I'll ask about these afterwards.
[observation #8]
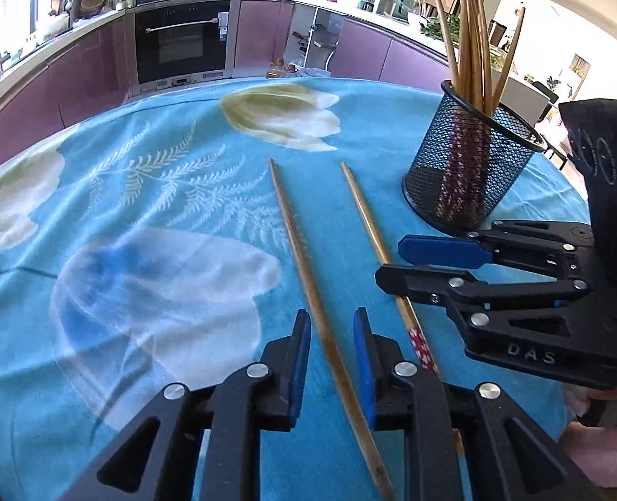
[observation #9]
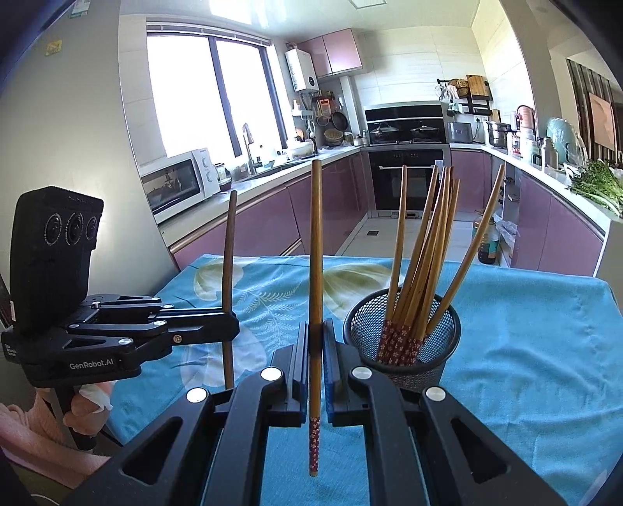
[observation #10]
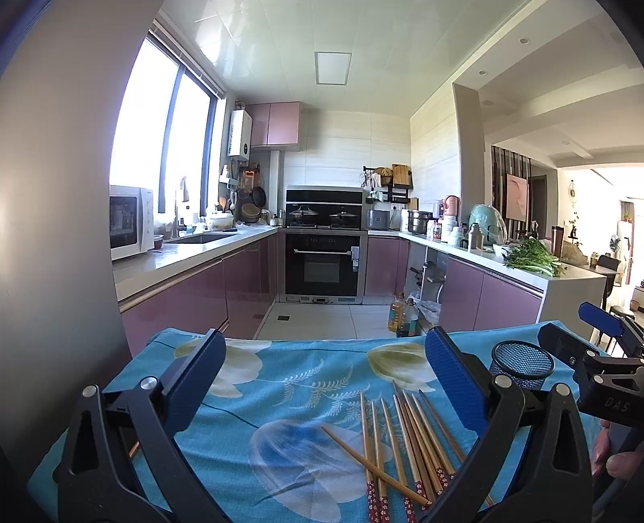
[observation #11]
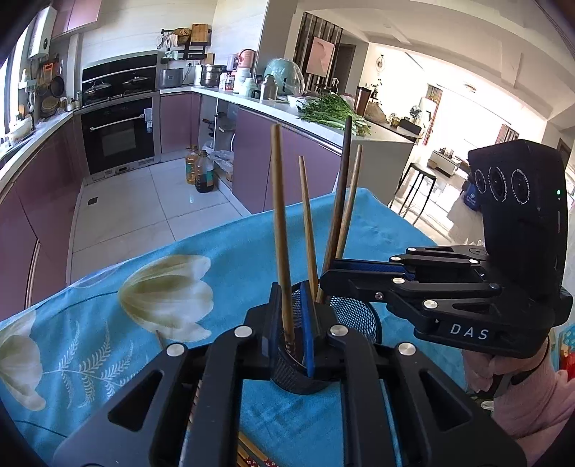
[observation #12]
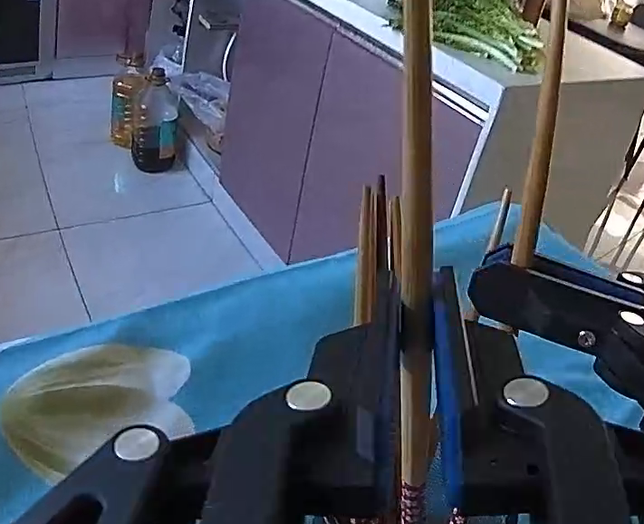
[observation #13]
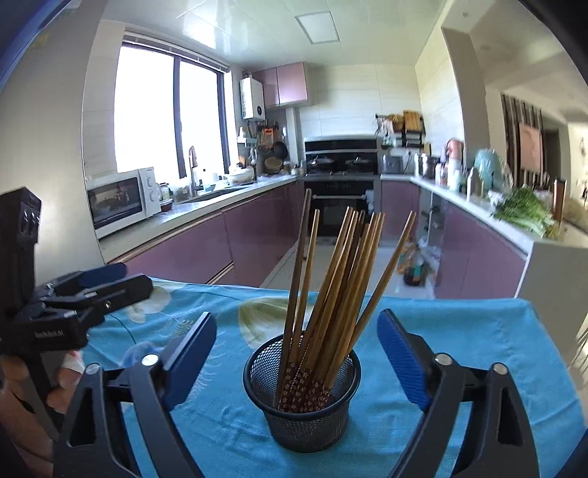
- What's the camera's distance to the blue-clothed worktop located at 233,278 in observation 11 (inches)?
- It's 11.0 inches away.
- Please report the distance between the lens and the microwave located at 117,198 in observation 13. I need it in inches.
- Estimated at 28.5 inches.
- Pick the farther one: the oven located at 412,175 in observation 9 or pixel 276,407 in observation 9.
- My answer is the oven located at 412,175 in observation 9.
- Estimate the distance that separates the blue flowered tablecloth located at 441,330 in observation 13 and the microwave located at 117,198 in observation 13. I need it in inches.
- My estimate is 44.8 inches.
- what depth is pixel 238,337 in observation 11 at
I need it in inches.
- Approximately 2.9 inches.
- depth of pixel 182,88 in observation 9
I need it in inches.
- It's 44.4 inches away.
